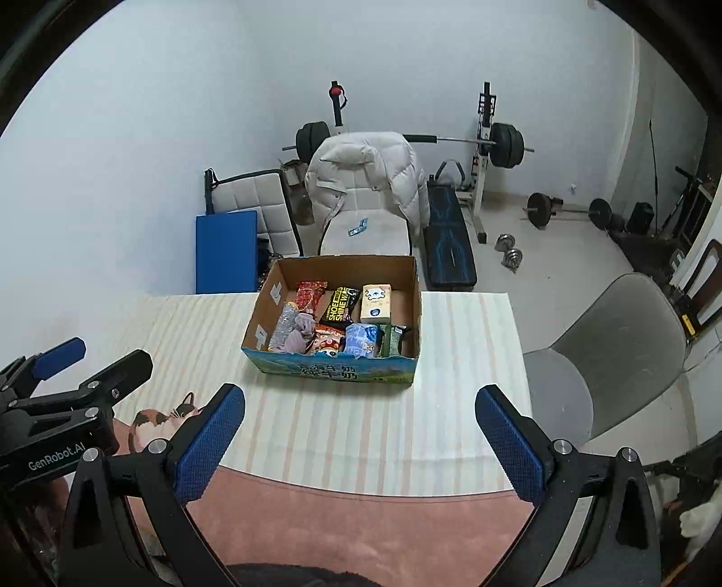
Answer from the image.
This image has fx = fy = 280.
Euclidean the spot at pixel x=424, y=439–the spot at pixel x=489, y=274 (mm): 1413
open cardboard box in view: yes
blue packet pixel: x=361, y=341
